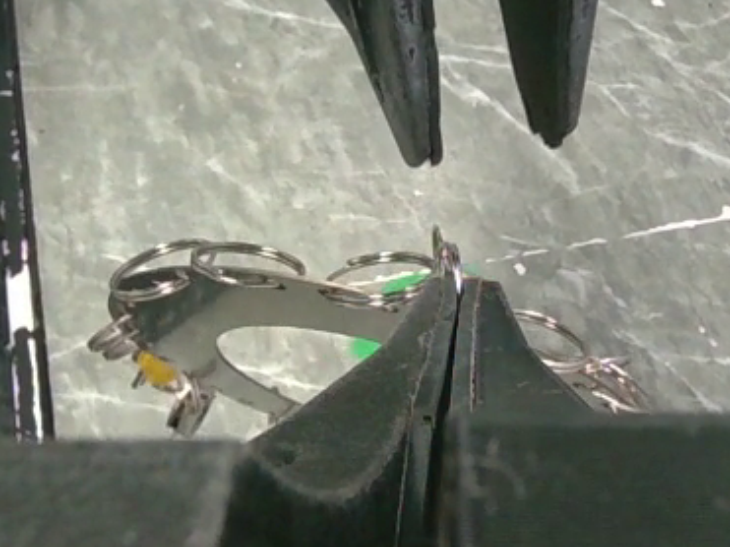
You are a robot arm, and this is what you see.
1. Of the point at (x=652, y=390) and the point at (x=719, y=122), which lies nearer to the camera?
point at (x=652, y=390)
2. Compute the depth of the point at (x=321, y=441) in camera coordinates. (Unit: centimeters) Leave out the unit.
8.2
3. Tell me how far into the scene the point at (x=99, y=146) sits, measured from the camera. (Unit: centimeters) Leave out the unit.
49.0
4. How far away from the viewer does the point at (x=42, y=65) sit? (Unit: centimeters) Leave out the unit.
50.2
5. Find the distance between the point at (x=258, y=79) and the camera. (Unit: centimeters) Leave out the unit.
52.2
6. Could you tell me how far apart the point at (x=42, y=65) and the point at (x=719, y=122) really are? (Unit: centimeters) Leave out the unit.
43.7
7. Report the point-to-point distance between the point at (x=99, y=146) and the point at (x=652, y=390). (Unit: centimeters) Leave out the unit.
34.2
